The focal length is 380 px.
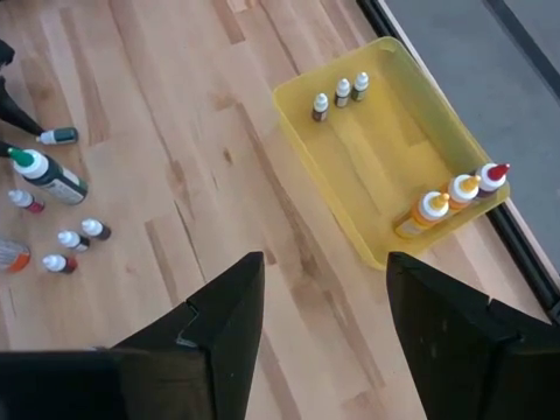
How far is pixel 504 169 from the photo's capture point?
37.6 cm

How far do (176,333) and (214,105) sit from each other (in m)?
0.496

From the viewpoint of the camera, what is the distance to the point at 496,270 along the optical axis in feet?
1.509

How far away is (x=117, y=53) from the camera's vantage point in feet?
1.806

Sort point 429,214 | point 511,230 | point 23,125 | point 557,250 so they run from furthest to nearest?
point 557,250 > point 23,125 > point 511,230 > point 429,214

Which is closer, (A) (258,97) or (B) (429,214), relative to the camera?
(B) (429,214)

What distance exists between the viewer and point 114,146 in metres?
0.508

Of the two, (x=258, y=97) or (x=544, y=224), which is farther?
(x=544, y=224)

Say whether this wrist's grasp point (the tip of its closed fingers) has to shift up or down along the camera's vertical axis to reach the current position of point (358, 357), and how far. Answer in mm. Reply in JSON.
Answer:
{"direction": "down", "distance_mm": 151}

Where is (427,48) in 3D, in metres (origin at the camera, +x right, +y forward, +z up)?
(0.630, 1.581, 0.690)

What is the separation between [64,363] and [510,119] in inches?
69.63

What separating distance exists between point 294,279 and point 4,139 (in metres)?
0.421

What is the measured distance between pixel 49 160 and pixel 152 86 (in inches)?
7.12

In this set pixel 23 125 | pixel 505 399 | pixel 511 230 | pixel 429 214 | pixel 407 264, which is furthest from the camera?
pixel 23 125

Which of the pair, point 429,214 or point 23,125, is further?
point 23,125

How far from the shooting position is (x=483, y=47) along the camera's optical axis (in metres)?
1.586

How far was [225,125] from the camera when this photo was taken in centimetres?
51.7

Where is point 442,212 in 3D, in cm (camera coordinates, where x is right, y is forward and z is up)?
(16.5, 37.7, -0.3)

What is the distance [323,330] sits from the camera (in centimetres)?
44.0

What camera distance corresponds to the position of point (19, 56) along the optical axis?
1.801ft

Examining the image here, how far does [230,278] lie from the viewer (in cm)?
8.8

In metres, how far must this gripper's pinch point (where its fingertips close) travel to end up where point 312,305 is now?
0.354

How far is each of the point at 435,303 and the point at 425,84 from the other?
47.4 centimetres

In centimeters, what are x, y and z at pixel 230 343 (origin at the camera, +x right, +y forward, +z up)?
(-0.9, 7.0, -2.4)

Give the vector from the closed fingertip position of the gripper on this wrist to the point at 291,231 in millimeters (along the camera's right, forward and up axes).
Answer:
(-1, 366, -9)

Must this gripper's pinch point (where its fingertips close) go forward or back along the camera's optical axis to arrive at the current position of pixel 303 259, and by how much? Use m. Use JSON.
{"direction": "forward", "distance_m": 0.356}

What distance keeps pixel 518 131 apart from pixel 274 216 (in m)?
1.412
